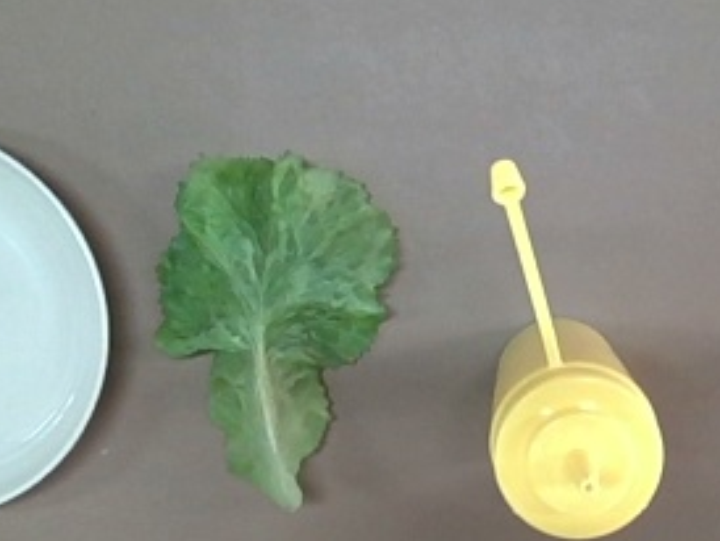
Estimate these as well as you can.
Q: Compute the depth of the surface at <172, 453> in camera coordinates. Reply in plain English.
A: The scene depth at the surface at <172, 453> is 54.6 cm.
Q: distance camera the surface at <350, 476>
Reply in plain English.
A: The range from the camera to the surface at <350, 476> is 53.3 cm.
Q: Give me the direct distance from the surface at <382, 43> to the surface at <508, 237>. Reply in plain English.
A: The 3D distance between the surface at <382, 43> and the surface at <508, 237> comes to 11.5 cm.
Q: Between the surface at <306, 17> and the surface at <182, 237>, what's the distance? Reply in plain English.
A: Straight-line distance, the surface at <306, 17> to the surface at <182, 237>: 12.6 cm.
Q: Could you tell me how far apart the surface at <172, 453> and the surface at <463, 32> really are? Reply in plain English.
A: A straight line from the surface at <172, 453> to the surface at <463, 32> would be 26.3 cm long.
Q: Estimate the distance between the camera and the surface at <463, 32>. Reply in plain English.
A: The distance from the camera to the surface at <463, 32> is 51.0 cm.
Q: From this vantage point, how far off is the surface at <382, 43>? Reply in plain English.
A: In this image, the depth of the surface at <382, 43> is roughly 51.7 cm.
